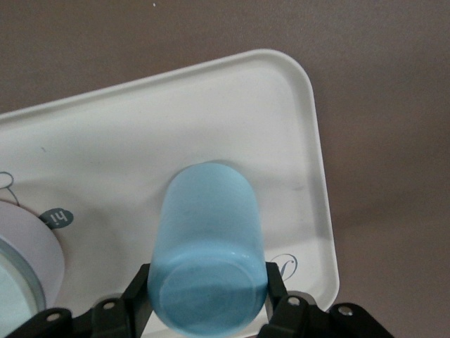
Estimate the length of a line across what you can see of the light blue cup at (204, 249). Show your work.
Actual size ≈ 5.5 cm
Opposite edges: (154, 249), (263, 249)
Size in pixels = 263 - 154 = 109 px
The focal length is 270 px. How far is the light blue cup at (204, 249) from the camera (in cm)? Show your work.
Distance from the camera = focal length · actual size / size in pixels = 270 · 5.5 / 109 = 13.6 cm
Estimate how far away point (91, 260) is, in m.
0.21
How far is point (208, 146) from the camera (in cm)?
19.5
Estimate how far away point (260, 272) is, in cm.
12.9
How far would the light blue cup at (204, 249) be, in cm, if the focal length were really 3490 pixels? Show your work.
Distance from the camera = focal length · actual size / size in pixels = 3490 · 5.5 / 109 = 176.1 cm
